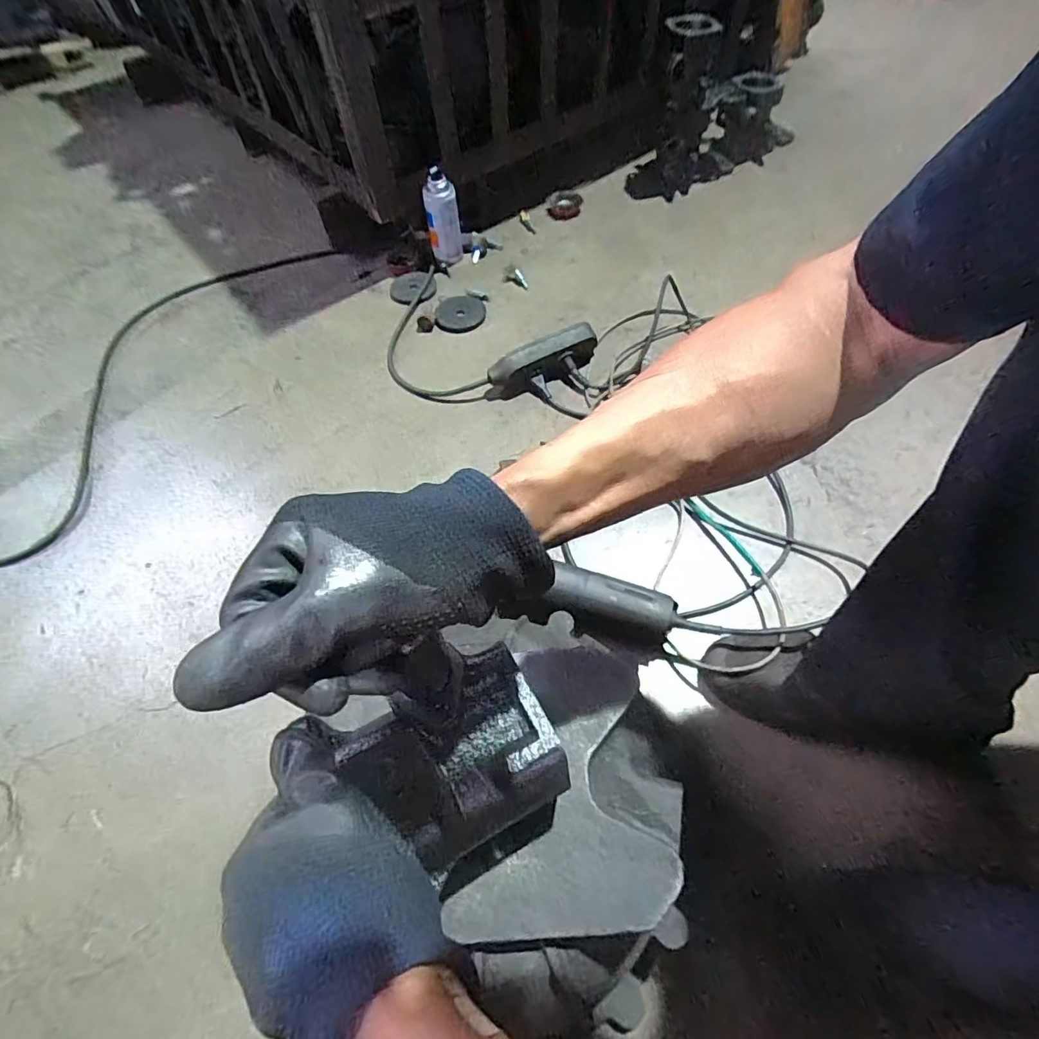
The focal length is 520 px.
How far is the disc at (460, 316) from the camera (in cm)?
94.6
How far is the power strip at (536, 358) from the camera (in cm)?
82.9
